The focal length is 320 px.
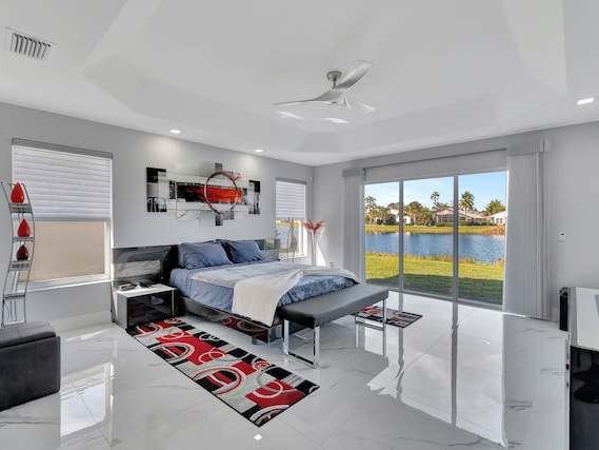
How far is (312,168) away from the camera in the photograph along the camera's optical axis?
7102 millimetres

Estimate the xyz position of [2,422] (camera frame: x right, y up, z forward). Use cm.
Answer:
(-196, -130, 204)

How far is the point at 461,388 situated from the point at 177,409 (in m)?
2.18

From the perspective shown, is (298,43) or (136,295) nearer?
(298,43)

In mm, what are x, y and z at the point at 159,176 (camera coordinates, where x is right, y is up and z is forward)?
(-2014, 694, 4514)

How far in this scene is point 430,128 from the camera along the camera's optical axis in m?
4.50

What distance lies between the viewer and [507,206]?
4598mm

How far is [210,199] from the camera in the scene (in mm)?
5131

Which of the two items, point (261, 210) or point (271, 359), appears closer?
point (271, 359)

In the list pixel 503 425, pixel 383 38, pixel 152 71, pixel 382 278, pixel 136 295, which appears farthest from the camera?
pixel 382 278

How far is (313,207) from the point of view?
7142 mm

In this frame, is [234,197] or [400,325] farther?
[234,197]

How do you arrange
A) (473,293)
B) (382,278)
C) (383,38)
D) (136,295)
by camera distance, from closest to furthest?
(383,38) < (136,295) < (473,293) < (382,278)

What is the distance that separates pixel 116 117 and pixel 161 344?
268 cm

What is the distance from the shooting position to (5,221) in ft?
10.7

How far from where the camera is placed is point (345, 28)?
251 centimetres

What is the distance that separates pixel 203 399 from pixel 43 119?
3483 millimetres

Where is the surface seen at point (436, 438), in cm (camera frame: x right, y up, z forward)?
(84, -131, 200)

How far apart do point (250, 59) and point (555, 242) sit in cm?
445

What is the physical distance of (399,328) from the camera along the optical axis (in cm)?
393

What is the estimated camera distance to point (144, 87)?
11.3 feet

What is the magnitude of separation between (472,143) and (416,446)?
4.41 meters

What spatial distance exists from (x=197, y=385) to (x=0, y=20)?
287cm
